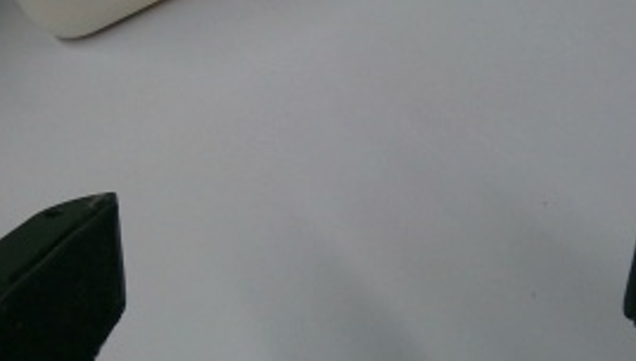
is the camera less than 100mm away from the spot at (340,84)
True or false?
false

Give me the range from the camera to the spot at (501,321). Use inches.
7.7

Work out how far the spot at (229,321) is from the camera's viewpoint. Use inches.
8.4

